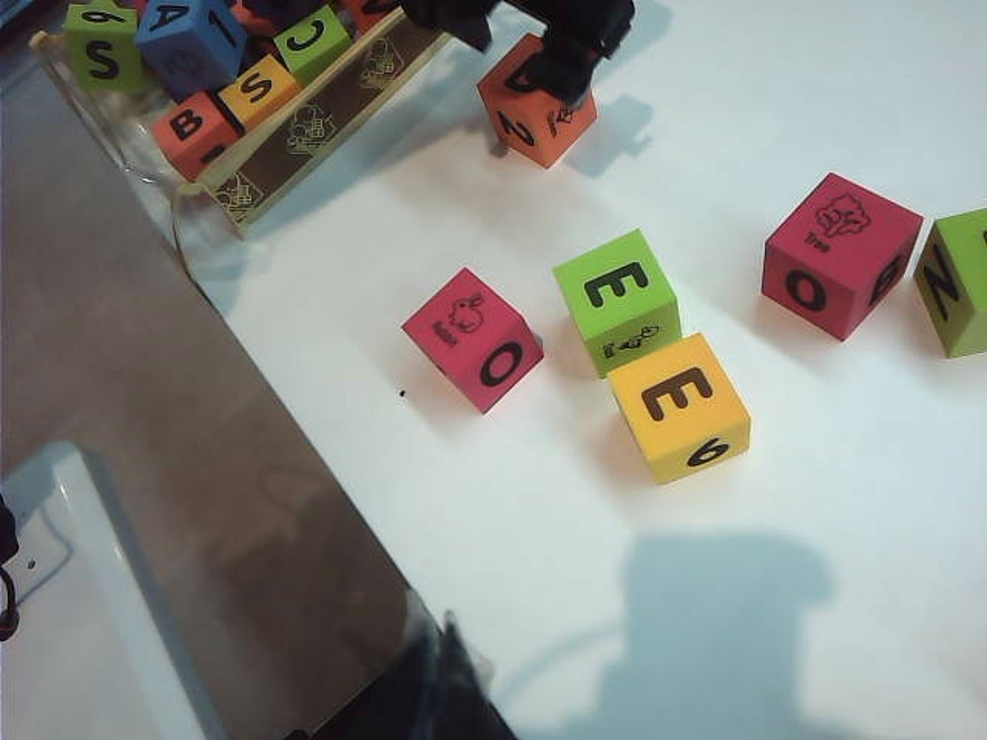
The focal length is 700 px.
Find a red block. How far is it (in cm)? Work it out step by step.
Position in the image: (838, 253)
Opposite edges: (800, 315), (873, 192)
Apparent span = √((873 − 800)² + (315 − 192)²) = 143 px
Actual span ≈ 6.9 cm
Depth = focal length × actual span ÷ apparent span = 700 × 6.9 ÷ 143 = 33.8 cm
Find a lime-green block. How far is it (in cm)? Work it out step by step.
Position in the image: (622, 301)
Opposite edges: (576, 323), (667, 280)
Apparent span = √((667 − 576)² + (323 − 280)²) = 101 px
Actual span ≈ 5.0 cm
Depth = focal length × actual span ÷ apparent span = 700 × 5.0 ÷ 101 = 34.7 cm
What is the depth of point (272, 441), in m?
1.35
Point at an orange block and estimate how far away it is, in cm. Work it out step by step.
Position in the image: (532, 122)
Opposite edges: (496, 65), (573, 142)
Apparent span = √((573 − 496)² + (142 − 65)²) = 109 px
Actual span ≈ 7.0 cm
Depth = focal length × actual span ÷ apparent span = 700 × 7.0 ÷ 109 = 45.0 cm
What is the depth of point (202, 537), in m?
1.31
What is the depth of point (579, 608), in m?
0.35
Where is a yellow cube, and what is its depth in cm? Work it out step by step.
Position in the image: (683, 409)
Opposite edges: (656, 351), (709, 463)
Apparent span = √((709 − 656)² + (463 − 351)²) = 124 px
Actual span ≈ 6.1 cm
Depth = focal length × actual span ÷ apparent span = 700 × 6.1 ÷ 124 = 34.4 cm
